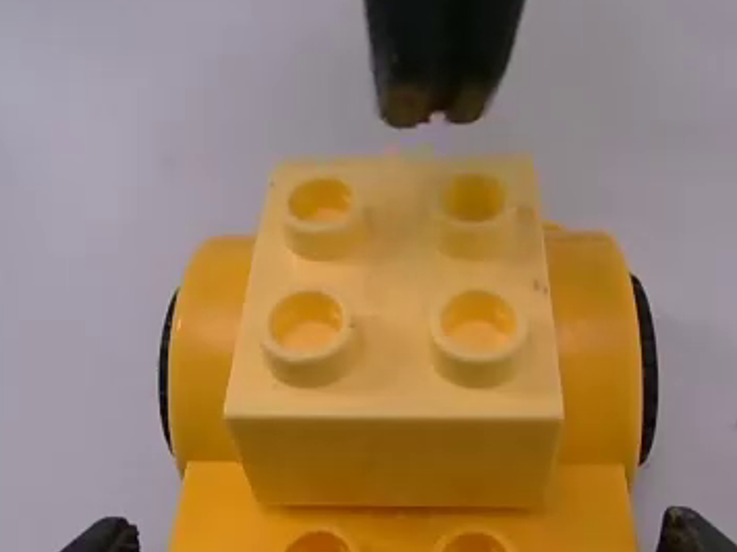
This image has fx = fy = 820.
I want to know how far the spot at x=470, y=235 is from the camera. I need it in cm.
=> roughly 8.2 cm
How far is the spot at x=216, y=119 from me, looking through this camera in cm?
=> roughly 18.2 cm
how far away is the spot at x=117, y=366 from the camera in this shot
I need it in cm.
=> roughly 13.6 cm
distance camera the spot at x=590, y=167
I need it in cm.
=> roughly 15.9 cm
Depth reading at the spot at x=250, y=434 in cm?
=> roughly 7.7 cm
